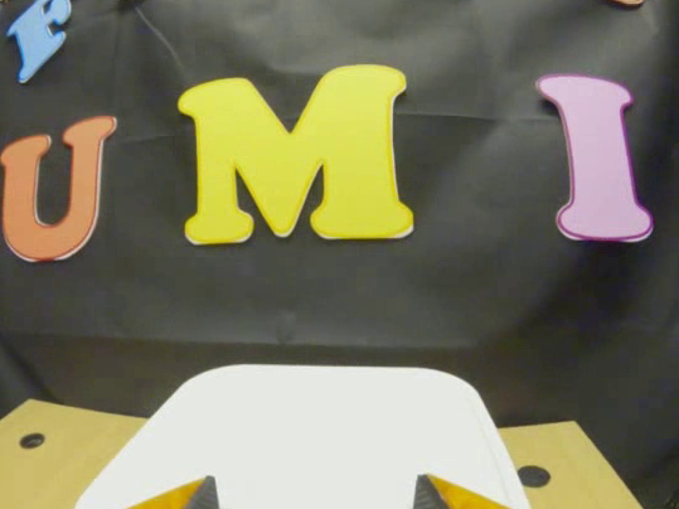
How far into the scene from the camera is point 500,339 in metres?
0.557

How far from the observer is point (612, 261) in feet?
1.677

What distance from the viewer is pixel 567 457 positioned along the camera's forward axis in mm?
484

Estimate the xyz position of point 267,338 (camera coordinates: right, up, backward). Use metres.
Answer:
(-0.109, -0.143, -0.595)

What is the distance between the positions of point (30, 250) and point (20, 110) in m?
0.364

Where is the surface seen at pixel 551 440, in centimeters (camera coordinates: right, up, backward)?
(36.2, -33.1, -53.8)

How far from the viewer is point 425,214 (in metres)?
0.557

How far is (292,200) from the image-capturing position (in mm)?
576

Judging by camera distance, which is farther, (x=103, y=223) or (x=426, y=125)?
(x=103, y=223)

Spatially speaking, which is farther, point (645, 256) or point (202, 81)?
point (202, 81)

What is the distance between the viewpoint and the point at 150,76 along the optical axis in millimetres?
587

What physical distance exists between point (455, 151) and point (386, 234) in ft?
0.560

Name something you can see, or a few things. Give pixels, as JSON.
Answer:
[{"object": "flat white lid", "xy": [304, 446]}]

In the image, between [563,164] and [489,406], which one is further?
[489,406]

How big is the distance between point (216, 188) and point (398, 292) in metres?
0.323

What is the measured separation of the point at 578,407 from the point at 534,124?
529 mm

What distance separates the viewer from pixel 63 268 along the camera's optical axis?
61.2cm

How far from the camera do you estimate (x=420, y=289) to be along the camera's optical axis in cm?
56.5
